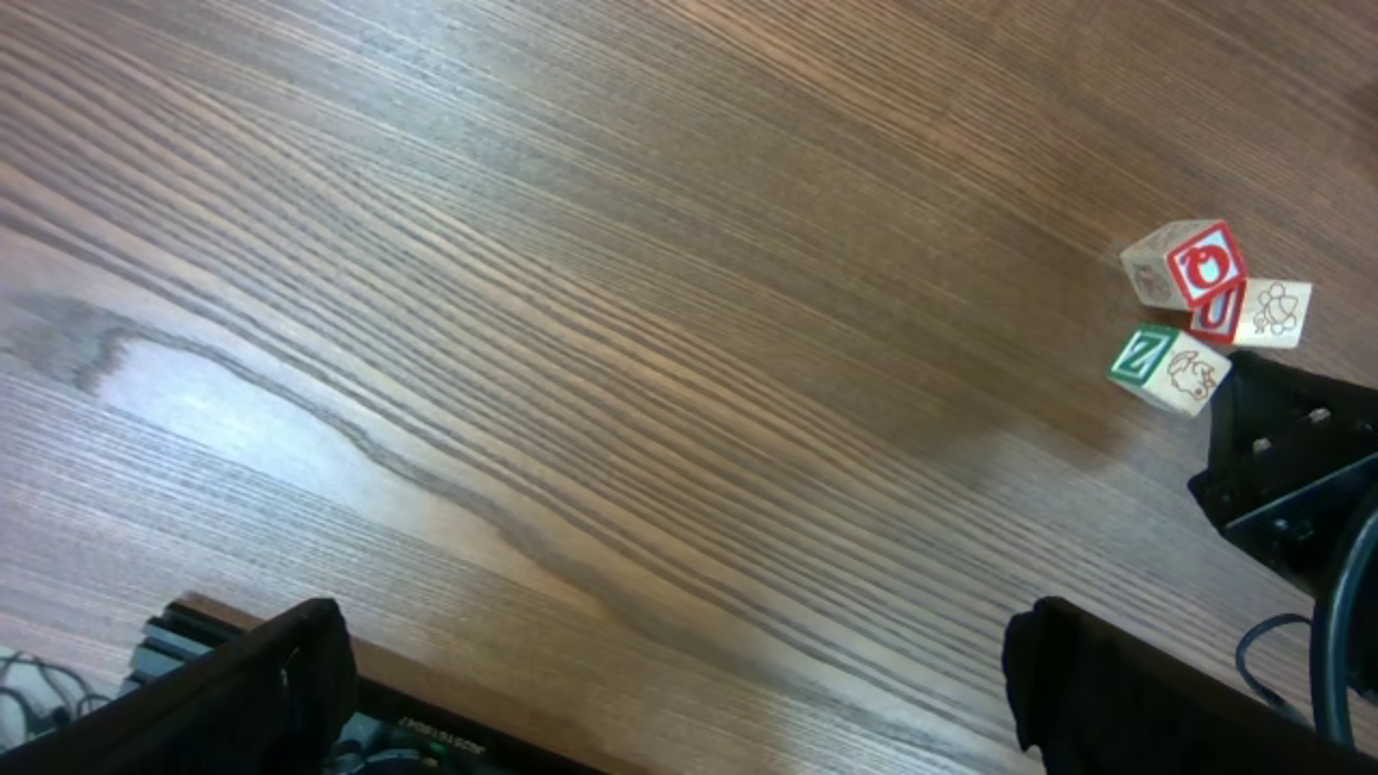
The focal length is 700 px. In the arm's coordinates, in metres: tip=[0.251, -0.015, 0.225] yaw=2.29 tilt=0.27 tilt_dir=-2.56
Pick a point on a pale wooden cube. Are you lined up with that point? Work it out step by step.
Pale wooden cube: pixel (1170, 369)
Going straight down, the gripper lands at: (669, 366)
Gap right in the image: about 0.224 m
Gap up in the image: about 0.005 m
Image right, in the arm's axes = (cos(yaw), sin(yaw)) = (cos(2.29), sin(2.29)) = (-0.659, 0.752)
Image up, in the arm's axes = (-sin(yaw), cos(yaw)) = (-0.752, -0.659)
Move = gap right * image right + gap up * image up = 0.224 * (-0.659, 0.752) + 0.005 * (-0.752, -0.659) = (-0.151, 0.165) m
Target = tip + move = (0.251, -0.015) + (-0.151, 0.165) = (0.100, 0.150) m
Length of the move = sqrt((-0.151)^2 + 0.165^2) = 0.224 m
Lined up (within 0.02 m)? 0.224 >= 0.02, so no
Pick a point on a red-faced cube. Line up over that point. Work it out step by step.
Red-faced cube: pixel (1185, 265)
Going straight down, the gripper lands at: (669, 366)
Gap right in the image: about 0.223 m
Gap up in the image: about 0.050 m
Image right, in the arm's axes = (cos(yaw), sin(yaw)) = (cos(2.29), sin(2.29)) = (-0.659, 0.752)
Image up, in the arm's axes = (-sin(yaw), cos(yaw)) = (-0.752, -0.659)
Move = gap right * image right + gap up * image up = 0.223 * (-0.659, 0.752) + 0.050 * (-0.752, -0.659) = (-0.185, 0.135) m
Target = tip + move = (0.251, -0.015) + (-0.185, 0.135) = (0.066, 0.120) m
Length of the move = sqrt((-0.185)^2 + 0.135^2) = 0.229 m
Already lined up (within 0.02 m)? 0.229 >= 0.02, so no
